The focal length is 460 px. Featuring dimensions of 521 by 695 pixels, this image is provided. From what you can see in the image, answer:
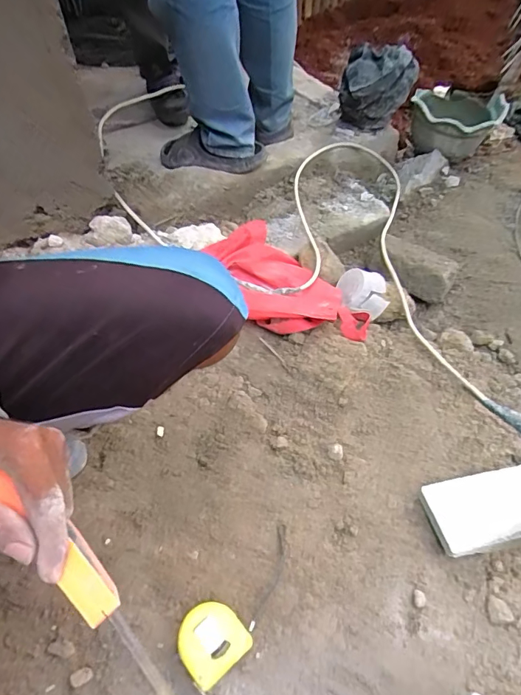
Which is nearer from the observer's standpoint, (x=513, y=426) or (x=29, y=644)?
(x=29, y=644)

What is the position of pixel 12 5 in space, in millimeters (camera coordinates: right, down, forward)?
(-366, -504, 673)

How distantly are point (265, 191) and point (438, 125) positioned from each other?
48.1cm

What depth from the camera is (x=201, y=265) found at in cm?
43.0

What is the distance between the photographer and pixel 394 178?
1.25 meters

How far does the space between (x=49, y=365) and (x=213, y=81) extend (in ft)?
2.56

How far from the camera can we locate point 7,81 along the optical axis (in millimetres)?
739

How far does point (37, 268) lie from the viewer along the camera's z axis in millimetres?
416

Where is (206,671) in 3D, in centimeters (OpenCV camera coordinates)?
(-6.2, 36.8, 51.7)

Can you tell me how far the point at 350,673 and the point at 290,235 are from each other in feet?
2.83

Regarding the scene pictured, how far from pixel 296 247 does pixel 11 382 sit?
30.23 inches

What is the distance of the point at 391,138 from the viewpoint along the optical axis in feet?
4.14

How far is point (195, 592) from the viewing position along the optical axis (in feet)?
1.93

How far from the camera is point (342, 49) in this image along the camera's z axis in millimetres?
1708

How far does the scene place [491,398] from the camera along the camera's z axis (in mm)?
830

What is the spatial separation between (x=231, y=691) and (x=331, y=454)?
1.126 feet

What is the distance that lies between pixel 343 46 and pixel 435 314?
125.9cm

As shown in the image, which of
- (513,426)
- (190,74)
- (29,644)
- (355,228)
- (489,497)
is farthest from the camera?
(355,228)

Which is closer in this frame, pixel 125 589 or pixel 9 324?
pixel 9 324

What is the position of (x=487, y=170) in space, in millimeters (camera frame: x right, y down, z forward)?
(628, -489, 1262)

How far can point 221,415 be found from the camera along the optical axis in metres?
0.77

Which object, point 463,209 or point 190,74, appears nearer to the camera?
point 190,74

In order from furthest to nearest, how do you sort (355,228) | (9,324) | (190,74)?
1. (355,228)
2. (190,74)
3. (9,324)
